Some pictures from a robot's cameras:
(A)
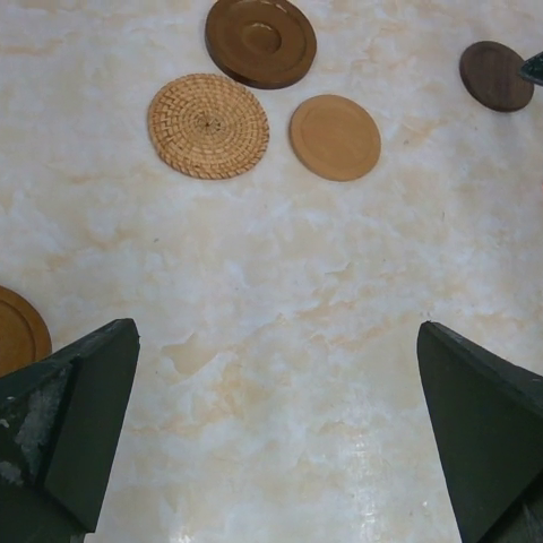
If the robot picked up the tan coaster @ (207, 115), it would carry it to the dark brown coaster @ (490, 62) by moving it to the right in the frame.
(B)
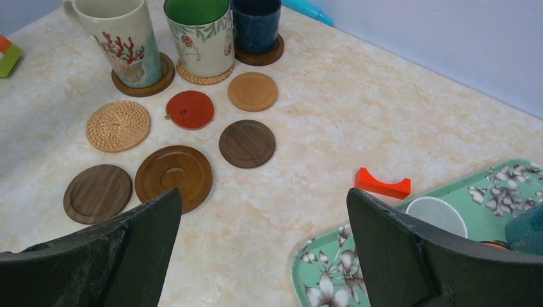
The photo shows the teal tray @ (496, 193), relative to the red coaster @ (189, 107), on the right.
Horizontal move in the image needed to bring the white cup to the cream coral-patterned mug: left.
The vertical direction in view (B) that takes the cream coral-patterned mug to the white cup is down.
